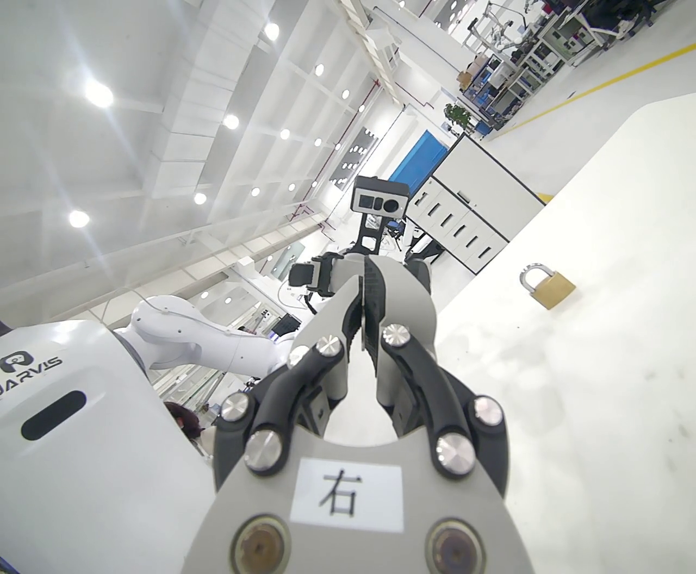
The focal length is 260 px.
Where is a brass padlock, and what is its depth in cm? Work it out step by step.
Pixel: (554, 287)
Edges: (533, 297), (554, 272)
Apparent size = sqrt((554 - 533)**2 + (297 - 272)**2) = 33 px
Actual size ~ 4.1 cm
Depth = focal length * actual size / apparent size = 260 * 4.1 / 33 = 32.3 cm
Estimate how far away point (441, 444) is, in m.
0.060
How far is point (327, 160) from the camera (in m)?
6.814
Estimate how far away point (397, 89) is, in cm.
611.5
